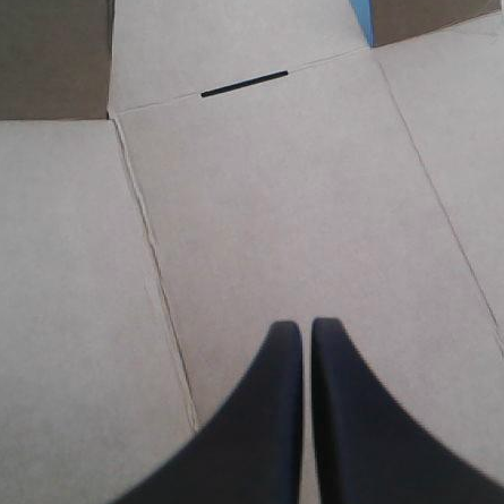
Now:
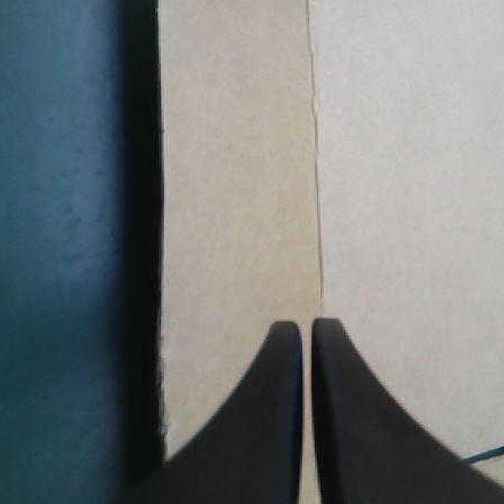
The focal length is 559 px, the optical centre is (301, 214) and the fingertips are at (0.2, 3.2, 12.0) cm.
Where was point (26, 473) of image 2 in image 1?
out of view
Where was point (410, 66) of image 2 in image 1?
[239, 172]
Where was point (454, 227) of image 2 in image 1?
[325, 294]
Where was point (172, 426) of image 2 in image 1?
out of view
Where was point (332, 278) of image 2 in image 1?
[199, 379]
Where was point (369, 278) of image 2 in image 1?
[239, 368]
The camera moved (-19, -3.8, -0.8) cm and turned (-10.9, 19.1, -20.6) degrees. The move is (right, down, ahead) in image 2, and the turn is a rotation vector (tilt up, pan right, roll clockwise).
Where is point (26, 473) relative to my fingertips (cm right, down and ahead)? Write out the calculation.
Same point in image 1: out of view, so can't triangulate
Depth by eye ≈ 21.4 cm
Right of the camera ≈ -10.4 cm
Down from the camera ≈ 9.8 cm
From the fingertips = (right, down, depth) − fingertips = (-10.4, 9.8, 21.4) − (0.2, 3.2, 12.0) = (-10.6, 6.6, 9.4) cm
Between the fingers? no
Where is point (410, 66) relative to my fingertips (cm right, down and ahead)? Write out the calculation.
Same point in image 1: (239, 172)
Lens distortion: small
With the camera's turn undone = (239, 172) rotated by (10.9, -19.1, 20.6) degrees = (76, -4)
Disparity in x = 76 − 410 = -334 px
Pixels from centre = 76 − 301 = -225 px
Depth = (focal length × move right − pixels from centre × move ahead) ÷ disparity = (559 × (-19) − (-225) × (-0.8)) ÷ (-334) = (-10621 − 180) ÷ (-334) = -10801 ÷ (-334) = 32.3 cm
Right of the camera = (x − centre x) × depth ÷ focal length = (410 − 301) × 32.3 ÷ 559 = 6.3 cm
Down from the camera = (y − centre y) × depth ÷ focal length = (66 − 214) × 32.3 ÷ 559 = -8.6 cm
From the fingertips = (right, down, depth) − fingertips = (6.3, -8.6, 32.3) − (0.2, 3.2, 12.0) = (6.1, -11.8, 20.3) cm
Between the fingers? no
